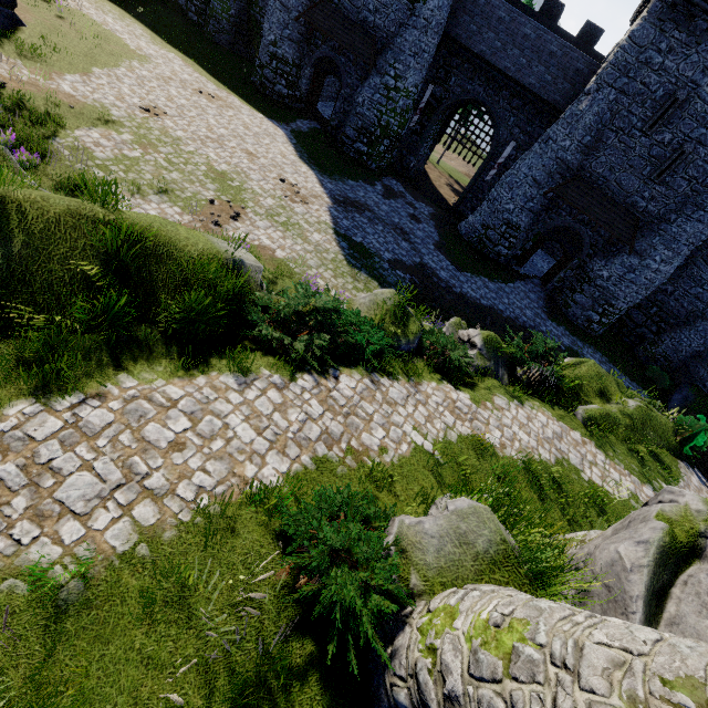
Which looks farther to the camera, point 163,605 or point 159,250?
point 159,250

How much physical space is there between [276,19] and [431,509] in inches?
1228

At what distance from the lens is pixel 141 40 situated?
22.1 m

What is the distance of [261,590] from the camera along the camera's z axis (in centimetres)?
458

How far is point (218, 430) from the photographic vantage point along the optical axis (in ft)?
18.8

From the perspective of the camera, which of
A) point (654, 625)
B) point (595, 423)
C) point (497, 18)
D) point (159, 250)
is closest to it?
point (654, 625)

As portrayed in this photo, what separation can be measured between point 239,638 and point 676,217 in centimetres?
2754

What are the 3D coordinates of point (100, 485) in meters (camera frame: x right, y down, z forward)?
(-3.27, 1.69, 4.56)

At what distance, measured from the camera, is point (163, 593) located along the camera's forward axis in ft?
13.7

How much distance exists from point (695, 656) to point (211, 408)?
607 cm

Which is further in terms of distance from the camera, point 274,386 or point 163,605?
point 274,386

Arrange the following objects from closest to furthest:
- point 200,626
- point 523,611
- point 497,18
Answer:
point 523,611, point 200,626, point 497,18

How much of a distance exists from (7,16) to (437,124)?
25100mm

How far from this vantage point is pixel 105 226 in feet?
20.7

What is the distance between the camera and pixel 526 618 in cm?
372

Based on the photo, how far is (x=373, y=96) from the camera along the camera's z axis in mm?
23500

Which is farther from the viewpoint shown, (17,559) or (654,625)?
(654,625)

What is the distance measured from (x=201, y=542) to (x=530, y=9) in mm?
33892

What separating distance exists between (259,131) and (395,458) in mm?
21444

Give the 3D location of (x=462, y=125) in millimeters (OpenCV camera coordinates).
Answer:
(8561, -17948, 27812)

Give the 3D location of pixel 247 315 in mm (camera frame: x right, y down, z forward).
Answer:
(-2364, -845, 7840)

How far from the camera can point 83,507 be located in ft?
14.3

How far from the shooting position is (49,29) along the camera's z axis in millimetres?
17516
